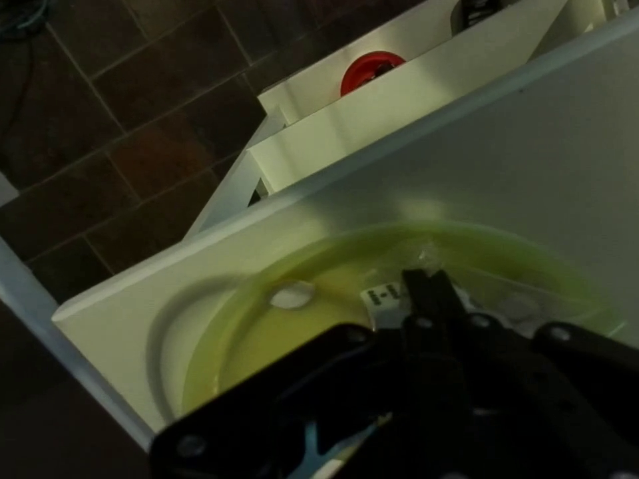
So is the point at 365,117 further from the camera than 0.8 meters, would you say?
No
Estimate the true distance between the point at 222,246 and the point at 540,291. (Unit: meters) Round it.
0.12 meters
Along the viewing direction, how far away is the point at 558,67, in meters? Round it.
0.16 meters
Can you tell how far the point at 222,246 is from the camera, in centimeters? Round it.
19 centimeters
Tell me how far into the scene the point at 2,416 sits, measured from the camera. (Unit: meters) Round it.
0.86 meters
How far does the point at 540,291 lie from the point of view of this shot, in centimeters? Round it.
19 centimeters
